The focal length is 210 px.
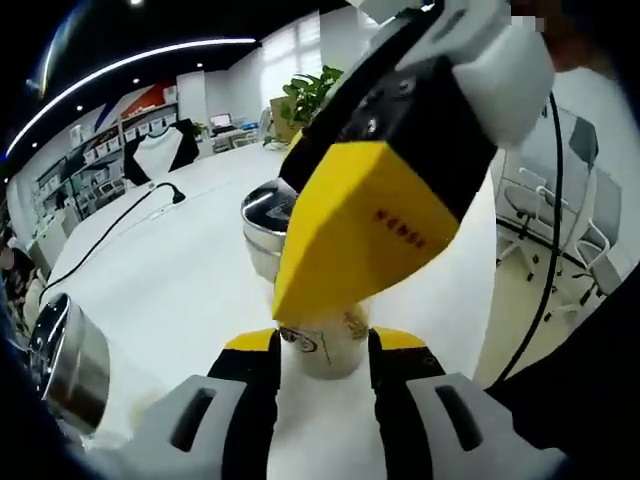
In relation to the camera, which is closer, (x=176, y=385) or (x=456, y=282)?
(x=176, y=385)

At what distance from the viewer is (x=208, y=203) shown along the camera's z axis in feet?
1.265

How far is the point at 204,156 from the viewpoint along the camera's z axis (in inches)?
135.52

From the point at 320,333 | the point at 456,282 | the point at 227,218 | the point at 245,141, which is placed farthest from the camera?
the point at 245,141

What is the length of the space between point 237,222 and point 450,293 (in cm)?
30.5

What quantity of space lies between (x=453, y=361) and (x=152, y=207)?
65.4 centimetres

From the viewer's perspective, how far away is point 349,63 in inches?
79.05

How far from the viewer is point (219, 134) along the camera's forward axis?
8.377 ft

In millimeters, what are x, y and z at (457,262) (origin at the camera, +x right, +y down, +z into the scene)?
(152, 29, 210)

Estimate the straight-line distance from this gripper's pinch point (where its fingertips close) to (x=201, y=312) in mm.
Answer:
128

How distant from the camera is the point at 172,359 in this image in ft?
0.397

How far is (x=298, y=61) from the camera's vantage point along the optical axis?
246.7 centimetres

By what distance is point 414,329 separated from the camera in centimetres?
15.0

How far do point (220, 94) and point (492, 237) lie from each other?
5.625m

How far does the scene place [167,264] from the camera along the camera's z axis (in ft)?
0.744

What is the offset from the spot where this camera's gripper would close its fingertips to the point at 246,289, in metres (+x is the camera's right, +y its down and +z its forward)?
(-0.078, 0.001, 0.070)

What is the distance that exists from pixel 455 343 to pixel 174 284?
0.294 metres

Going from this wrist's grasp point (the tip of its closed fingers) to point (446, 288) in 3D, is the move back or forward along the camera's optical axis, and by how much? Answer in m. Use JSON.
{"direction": "forward", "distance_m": 0.057}

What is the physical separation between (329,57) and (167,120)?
142.28 inches

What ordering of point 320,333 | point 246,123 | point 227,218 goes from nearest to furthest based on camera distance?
point 320,333, point 227,218, point 246,123

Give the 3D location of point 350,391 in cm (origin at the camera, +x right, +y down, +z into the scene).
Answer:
(1.6, 10.3, 11.3)

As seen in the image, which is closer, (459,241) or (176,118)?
(459,241)

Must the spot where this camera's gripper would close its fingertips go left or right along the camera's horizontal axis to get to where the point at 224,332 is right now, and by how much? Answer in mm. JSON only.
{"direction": "left", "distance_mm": 85}

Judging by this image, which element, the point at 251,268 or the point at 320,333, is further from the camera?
the point at 251,268

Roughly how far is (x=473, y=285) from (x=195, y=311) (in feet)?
0.934

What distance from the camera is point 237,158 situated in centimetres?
75.6

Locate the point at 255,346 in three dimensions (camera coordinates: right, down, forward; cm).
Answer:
(-3.2, 4.9, 8.2)
